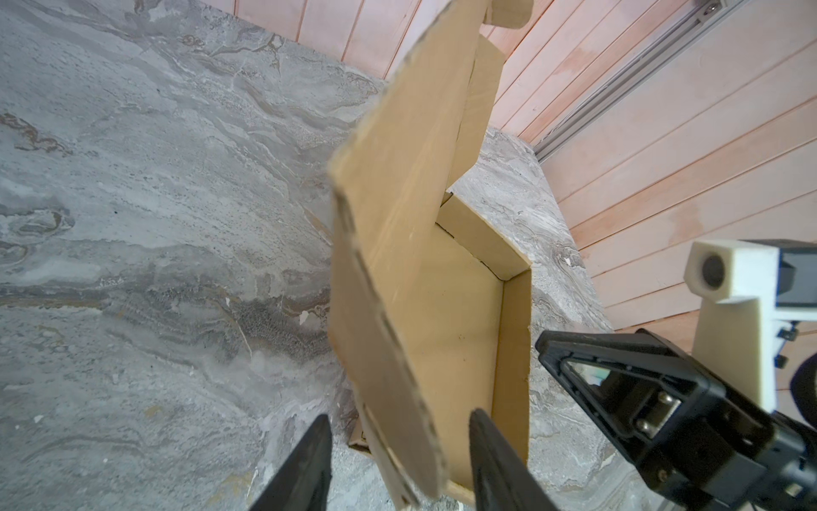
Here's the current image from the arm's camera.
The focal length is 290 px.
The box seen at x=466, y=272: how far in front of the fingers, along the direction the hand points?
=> 29.1 cm.
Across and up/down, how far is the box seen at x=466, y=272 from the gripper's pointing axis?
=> Right by 9.7 cm, then down by 10.3 cm.
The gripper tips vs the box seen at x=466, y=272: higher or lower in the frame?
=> Lower.
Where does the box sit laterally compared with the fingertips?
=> Right by 9.7 cm.
